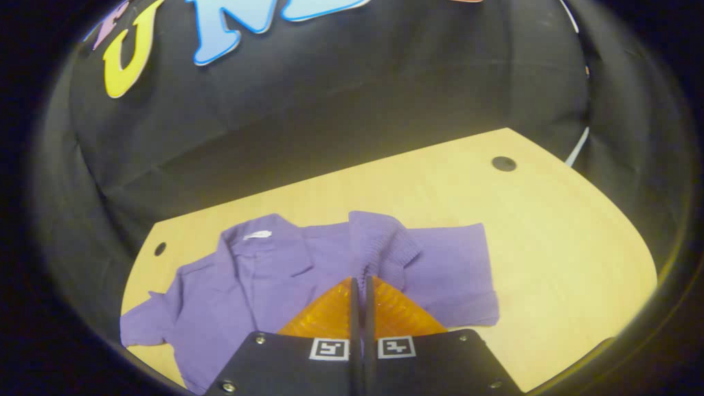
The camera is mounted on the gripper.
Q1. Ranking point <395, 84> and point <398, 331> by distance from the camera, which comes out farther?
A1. The farther one is point <395, 84>.

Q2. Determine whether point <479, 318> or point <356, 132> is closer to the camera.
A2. Point <479, 318> sits closer.

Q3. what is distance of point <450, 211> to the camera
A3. 30.2 cm from the camera.

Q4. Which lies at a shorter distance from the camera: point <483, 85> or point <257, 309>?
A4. Pretty sure it's point <257, 309>.

